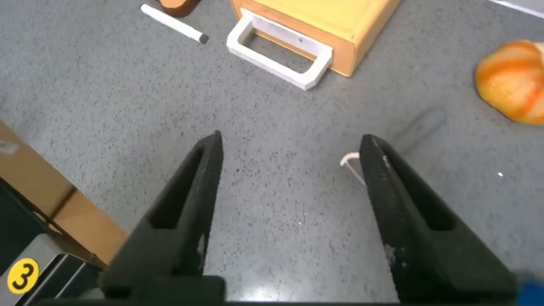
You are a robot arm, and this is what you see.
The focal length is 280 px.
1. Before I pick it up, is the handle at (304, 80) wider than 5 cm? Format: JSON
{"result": true}
